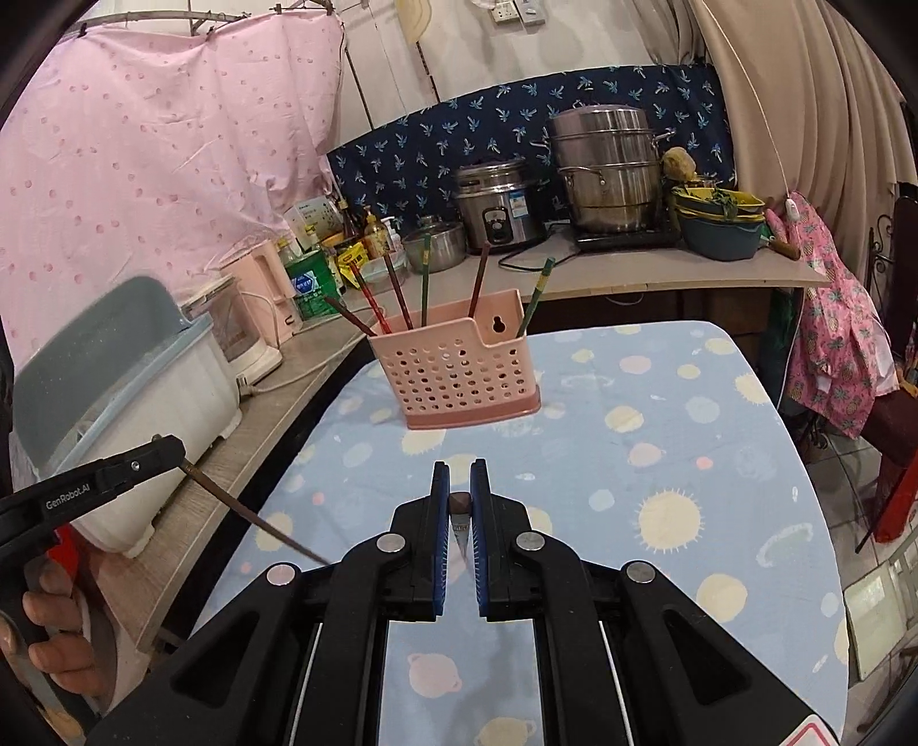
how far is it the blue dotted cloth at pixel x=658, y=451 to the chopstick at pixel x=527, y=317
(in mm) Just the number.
206

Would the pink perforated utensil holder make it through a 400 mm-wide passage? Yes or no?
Yes

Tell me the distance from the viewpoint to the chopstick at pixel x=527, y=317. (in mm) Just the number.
378

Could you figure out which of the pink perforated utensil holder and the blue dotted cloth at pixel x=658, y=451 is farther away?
pink perforated utensil holder

